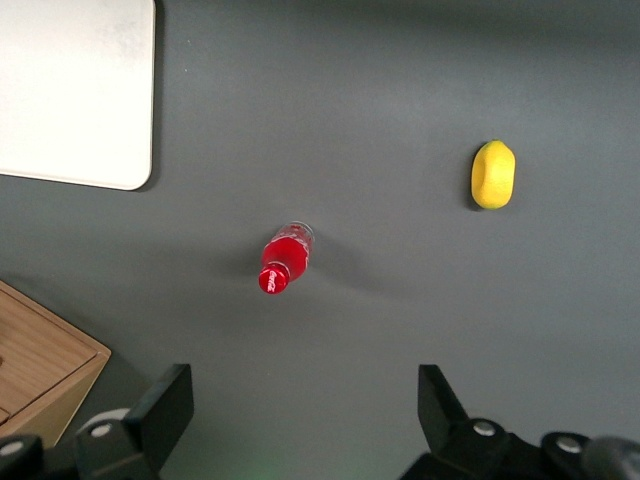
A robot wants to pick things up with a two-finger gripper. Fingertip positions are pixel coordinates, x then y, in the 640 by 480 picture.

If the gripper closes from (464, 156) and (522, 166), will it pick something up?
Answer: Yes

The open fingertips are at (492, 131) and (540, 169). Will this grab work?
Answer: No

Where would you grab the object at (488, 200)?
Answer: [[461, 174], [521, 172]]

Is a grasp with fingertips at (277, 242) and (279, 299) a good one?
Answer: Yes

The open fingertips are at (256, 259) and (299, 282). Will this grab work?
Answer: Yes

